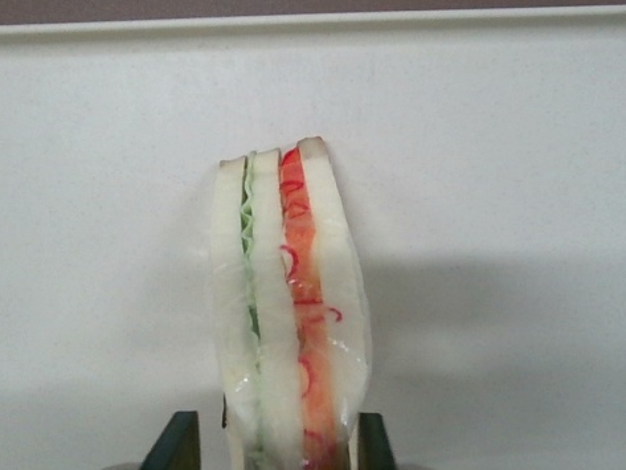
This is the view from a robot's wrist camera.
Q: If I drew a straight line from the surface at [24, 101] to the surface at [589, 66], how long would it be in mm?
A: 240
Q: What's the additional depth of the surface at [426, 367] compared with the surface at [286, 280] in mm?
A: 75
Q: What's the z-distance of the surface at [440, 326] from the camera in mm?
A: 233
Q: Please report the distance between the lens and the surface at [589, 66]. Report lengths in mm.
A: 221
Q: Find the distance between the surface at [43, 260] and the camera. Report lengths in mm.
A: 229
